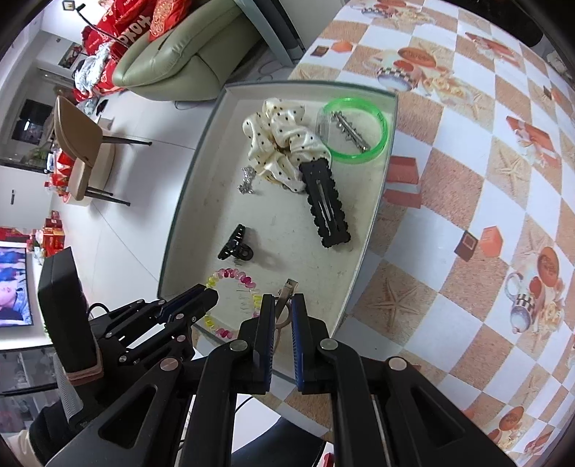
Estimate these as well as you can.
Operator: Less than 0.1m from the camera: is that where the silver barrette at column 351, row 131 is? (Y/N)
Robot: N
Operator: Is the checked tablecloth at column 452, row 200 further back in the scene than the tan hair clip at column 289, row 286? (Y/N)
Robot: Y
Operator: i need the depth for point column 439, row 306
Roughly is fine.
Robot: 0.17m
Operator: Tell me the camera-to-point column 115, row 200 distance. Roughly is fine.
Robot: 1.18m
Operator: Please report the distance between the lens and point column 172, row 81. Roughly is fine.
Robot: 0.75m
